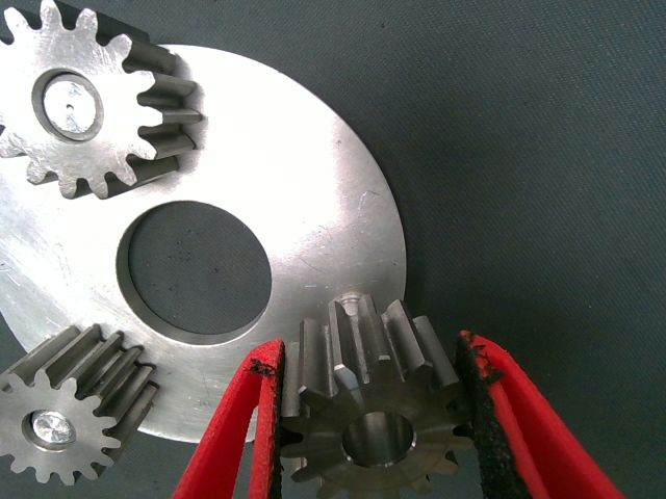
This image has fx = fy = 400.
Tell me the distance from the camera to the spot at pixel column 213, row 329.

0.142 m.

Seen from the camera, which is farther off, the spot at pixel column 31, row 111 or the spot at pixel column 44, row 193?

The spot at pixel column 44, row 193.

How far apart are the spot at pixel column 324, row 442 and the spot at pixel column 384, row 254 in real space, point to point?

0.062 m.

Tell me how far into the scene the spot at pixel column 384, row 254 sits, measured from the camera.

0.128 m.

